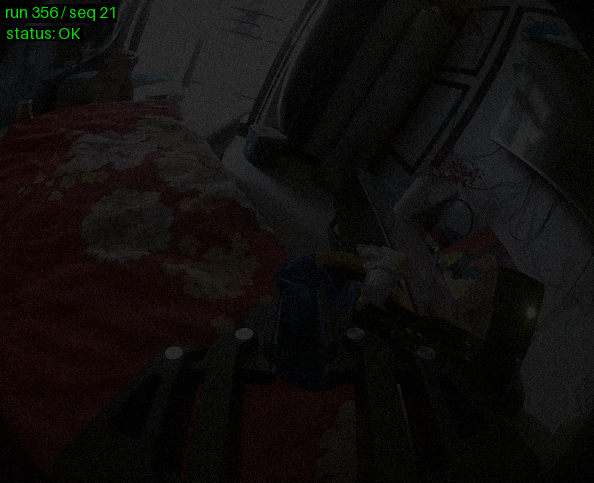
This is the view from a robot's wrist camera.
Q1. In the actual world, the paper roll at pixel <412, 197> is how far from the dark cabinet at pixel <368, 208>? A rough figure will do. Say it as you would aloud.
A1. Nine inches

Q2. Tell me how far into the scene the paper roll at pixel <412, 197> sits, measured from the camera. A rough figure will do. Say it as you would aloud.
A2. Thirty-seven inches

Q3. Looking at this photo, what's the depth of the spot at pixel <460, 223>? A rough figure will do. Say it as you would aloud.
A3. Thirty-four inches

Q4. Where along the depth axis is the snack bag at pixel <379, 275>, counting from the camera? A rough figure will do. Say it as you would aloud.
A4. Eight inches

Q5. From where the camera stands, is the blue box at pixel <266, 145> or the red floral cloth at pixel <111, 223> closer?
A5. The red floral cloth

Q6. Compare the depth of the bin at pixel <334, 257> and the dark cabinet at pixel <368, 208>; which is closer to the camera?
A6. The bin

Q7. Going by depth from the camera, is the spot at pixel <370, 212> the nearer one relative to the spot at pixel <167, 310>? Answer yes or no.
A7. No

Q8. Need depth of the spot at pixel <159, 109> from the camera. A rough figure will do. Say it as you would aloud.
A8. Sixteen inches

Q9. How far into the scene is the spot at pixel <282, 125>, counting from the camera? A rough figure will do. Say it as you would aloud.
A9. Sixty-eight inches

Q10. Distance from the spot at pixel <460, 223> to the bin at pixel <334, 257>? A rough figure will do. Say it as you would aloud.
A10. Thirty-three inches

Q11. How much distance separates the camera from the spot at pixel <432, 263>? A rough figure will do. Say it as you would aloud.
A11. Thirty-one inches

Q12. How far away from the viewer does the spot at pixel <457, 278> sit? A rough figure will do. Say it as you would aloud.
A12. Twenty-eight inches

